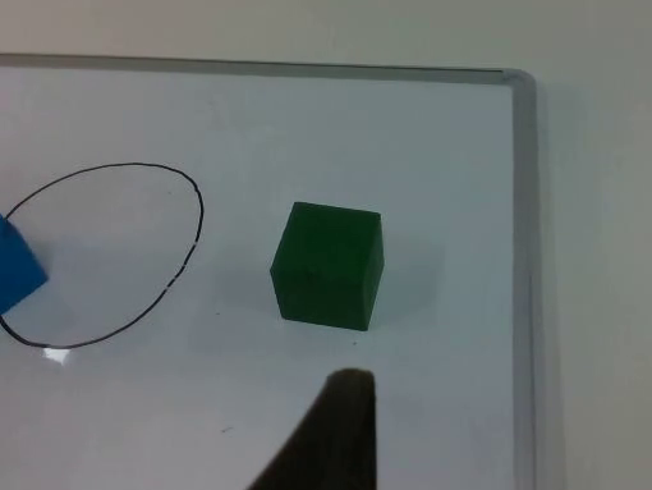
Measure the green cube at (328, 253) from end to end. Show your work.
Real size: about 6.5 cm
Edges: (318, 323), (336, 206)
Size in pixels = sqrt((336 - 318)^2 + (323 - 206)^2) = 118 px
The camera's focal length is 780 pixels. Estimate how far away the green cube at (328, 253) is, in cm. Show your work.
Depth = focal length * real size / size in pixels = 780 * 6.5 / 118 = 43.0 cm
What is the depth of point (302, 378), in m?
0.412
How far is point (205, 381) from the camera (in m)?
0.413
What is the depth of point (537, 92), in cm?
56.4
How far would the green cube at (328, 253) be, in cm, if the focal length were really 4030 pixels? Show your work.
Depth = focal length * real size / size in pixels = 4030 * 6.5 / 118 = 222.0 cm
